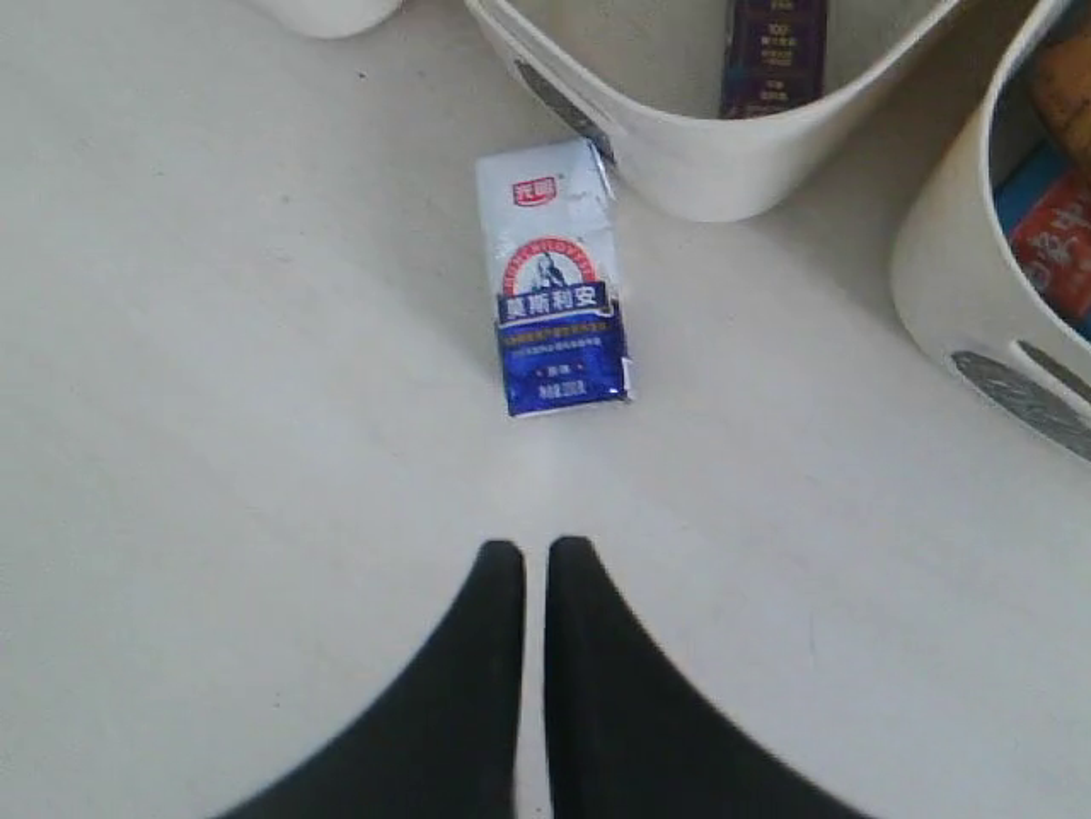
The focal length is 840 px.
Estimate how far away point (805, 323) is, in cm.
34.3
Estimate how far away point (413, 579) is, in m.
0.365
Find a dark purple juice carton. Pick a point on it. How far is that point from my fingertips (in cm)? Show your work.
Where the fingertips would meet: pixel (539, 596), depth ~ 12.0 cm
Dark purple juice carton: pixel (776, 50), depth ~ 31.9 cm
Ahead = object depth - fingertip depth = 31.9 - 12.0 = 19.9 cm
Right of the fingertips ~ 8.9 cm
Down from the fingertips ~ -15.4 cm
Straight-line distance = sqrt(ahead**2 + right**2 + down**2) = sqrt(19.9**2 + 8.9**2 + (-15.4)**2) = 26.7 cm
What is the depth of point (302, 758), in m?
0.365
